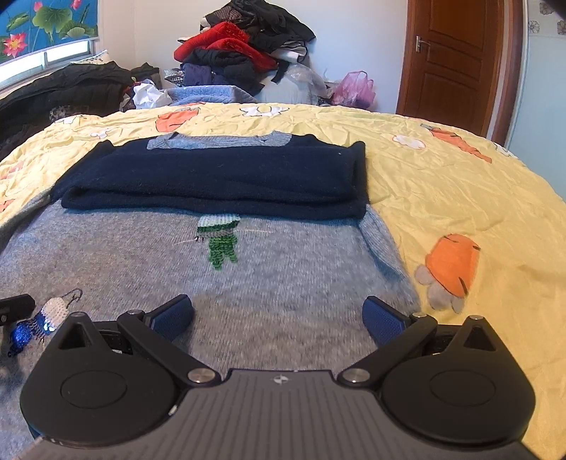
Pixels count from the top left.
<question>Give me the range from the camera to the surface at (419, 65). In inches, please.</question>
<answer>62.2 inches</answer>
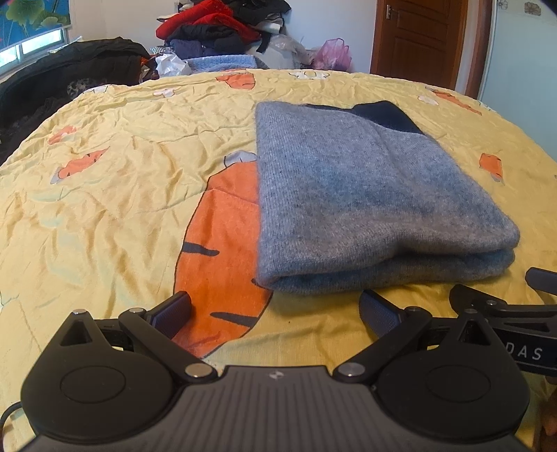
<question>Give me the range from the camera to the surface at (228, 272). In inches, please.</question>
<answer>6.5 inches</answer>
